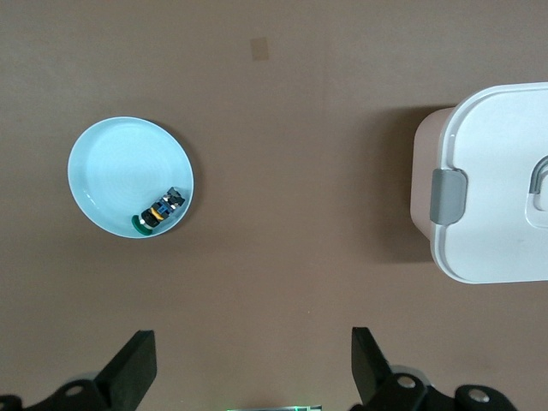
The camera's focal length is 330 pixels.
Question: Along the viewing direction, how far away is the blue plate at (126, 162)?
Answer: Roughly 19.8 inches.

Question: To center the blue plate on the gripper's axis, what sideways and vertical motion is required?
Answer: 8.6 inches to the left and 4.1 inches up, roughly.

